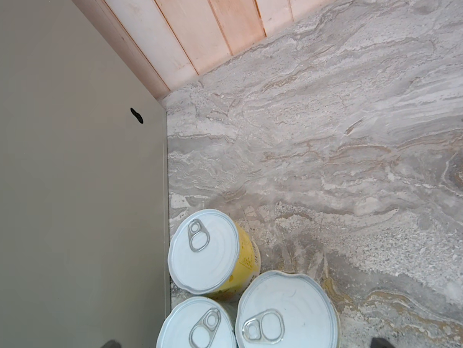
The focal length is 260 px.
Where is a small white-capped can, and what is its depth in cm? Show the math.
Location: (287, 327)
Opposite edges: (235, 324), (338, 337)
Size in pixels = sqrt((338 - 235)^2 + (337 - 324)^2) = 104 px
Actual size ≈ 7.5 cm
Distance = focal length * actual size / size in pixels = 260 * 7.5 / 104 = 18.8 cm
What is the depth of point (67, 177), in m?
0.22
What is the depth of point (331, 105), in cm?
31.8
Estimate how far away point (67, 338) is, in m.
0.18
